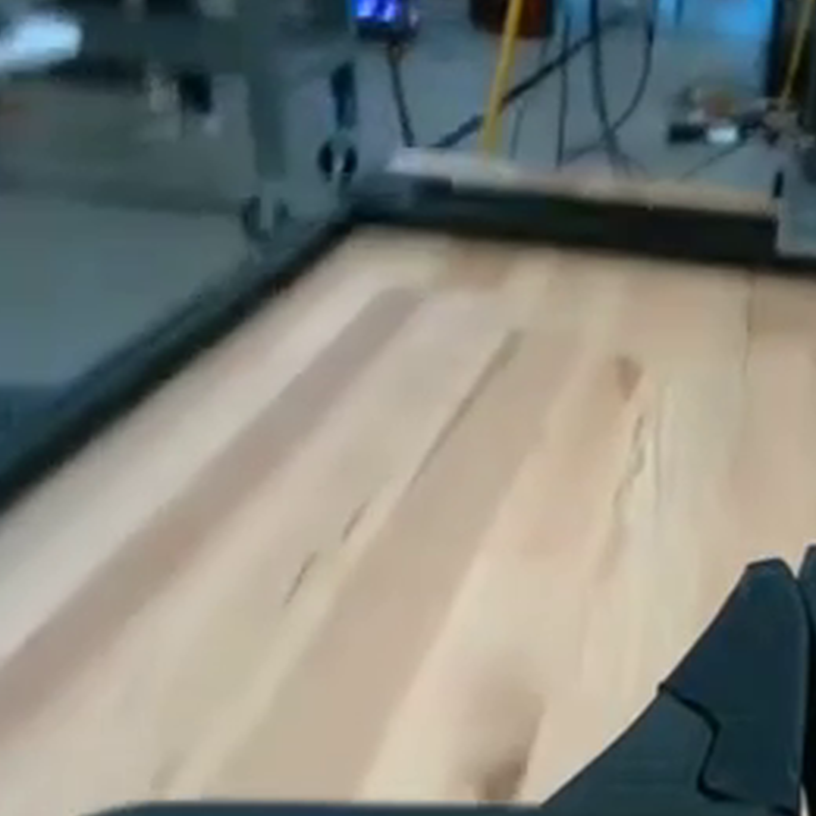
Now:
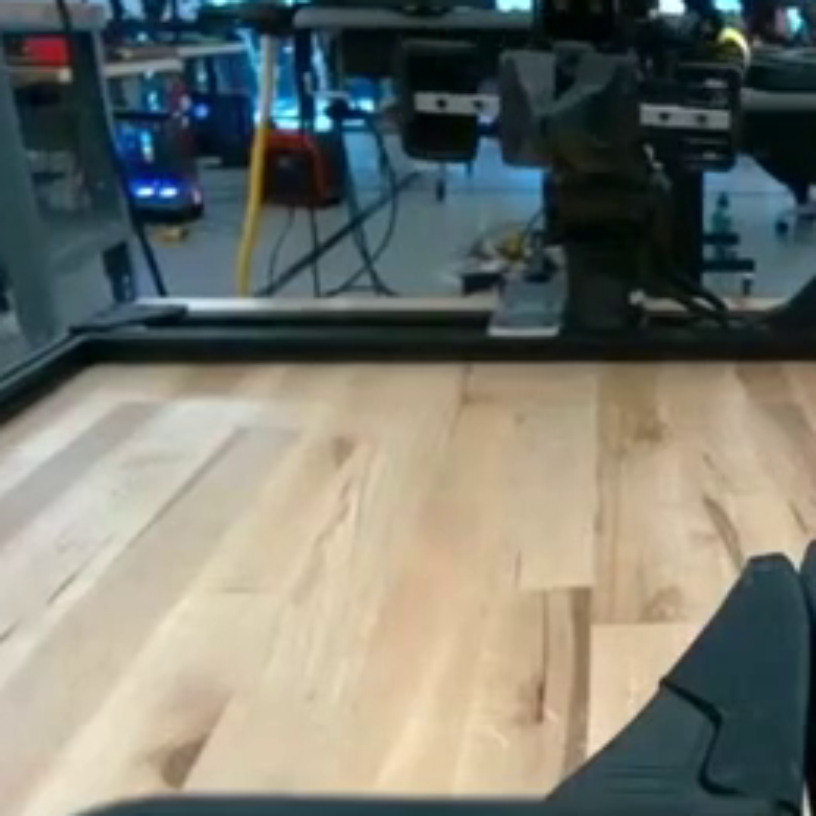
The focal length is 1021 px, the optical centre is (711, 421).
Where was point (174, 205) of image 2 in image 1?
[394, 25]
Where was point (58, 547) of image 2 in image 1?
[344, 465]
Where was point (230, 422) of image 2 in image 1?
[504, 325]
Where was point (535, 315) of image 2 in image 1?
out of view
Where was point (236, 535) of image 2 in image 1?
[528, 476]
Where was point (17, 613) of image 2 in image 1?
[310, 549]
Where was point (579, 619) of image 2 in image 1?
out of view
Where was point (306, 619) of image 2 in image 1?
[616, 606]
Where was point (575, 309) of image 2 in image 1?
out of view
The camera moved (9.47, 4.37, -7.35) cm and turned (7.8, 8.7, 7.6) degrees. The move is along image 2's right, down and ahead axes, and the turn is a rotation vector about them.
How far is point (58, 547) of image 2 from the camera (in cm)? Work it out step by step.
Match in image 1: (344, 465)
Lens distortion: too large to triangulate
Depth ≈ 49.0 cm
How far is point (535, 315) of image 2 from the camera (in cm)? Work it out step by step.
Match in image 1: out of view, so can't triangulate
Depth ≈ 78.7 cm
